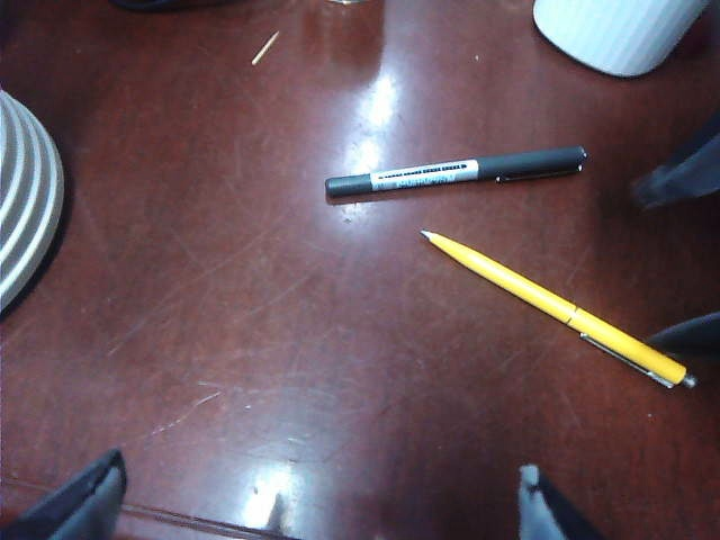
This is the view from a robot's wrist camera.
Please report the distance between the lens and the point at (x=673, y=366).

8.6 inches.

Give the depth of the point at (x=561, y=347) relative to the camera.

9.1 inches.

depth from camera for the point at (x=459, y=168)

10.3 inches.

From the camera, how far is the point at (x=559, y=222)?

10.2 inches.

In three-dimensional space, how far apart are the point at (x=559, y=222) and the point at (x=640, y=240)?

1.6 inches.

